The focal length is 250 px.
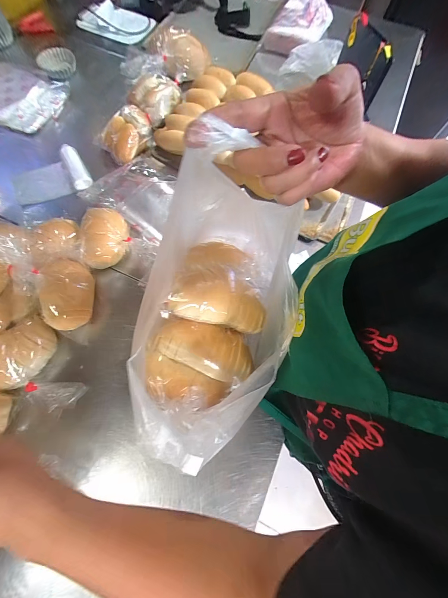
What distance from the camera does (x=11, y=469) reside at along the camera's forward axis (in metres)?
0.198

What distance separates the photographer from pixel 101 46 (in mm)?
758

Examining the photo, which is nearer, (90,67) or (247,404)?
(247,404)

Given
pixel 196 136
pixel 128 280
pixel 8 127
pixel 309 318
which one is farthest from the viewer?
pixel 8 127

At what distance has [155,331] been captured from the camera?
11.78 inches

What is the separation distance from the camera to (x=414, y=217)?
0.197 meters

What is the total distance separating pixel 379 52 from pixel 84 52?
2.632 feet

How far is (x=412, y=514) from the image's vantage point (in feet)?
0.420

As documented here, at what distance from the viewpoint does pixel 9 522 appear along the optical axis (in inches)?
7.25

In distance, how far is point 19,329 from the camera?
0.420 meters

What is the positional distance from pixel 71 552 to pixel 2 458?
88 millimetres

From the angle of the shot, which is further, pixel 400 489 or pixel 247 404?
pixel 247 404

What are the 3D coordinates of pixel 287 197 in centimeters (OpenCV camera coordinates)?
(5.2, -8.3, 20.7)

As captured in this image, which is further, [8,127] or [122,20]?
[122,20]

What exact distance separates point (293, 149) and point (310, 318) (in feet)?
0.433

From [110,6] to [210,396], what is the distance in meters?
1.157

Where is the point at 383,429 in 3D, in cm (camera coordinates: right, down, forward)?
(10.5, 8.5, 16.6)

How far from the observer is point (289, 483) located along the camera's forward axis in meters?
0.983

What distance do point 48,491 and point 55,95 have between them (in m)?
0.863

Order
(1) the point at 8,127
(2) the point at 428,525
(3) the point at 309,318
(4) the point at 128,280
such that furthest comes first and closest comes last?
(1) the point at 8,127 → (4) the point at 128,280 → (3) the point at 309,318 → (2) the point at 428,525

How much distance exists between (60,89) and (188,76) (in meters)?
0.330

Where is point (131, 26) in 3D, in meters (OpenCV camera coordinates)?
(-0.280, -0.822, 0.763)

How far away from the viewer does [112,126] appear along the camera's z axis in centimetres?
57.7
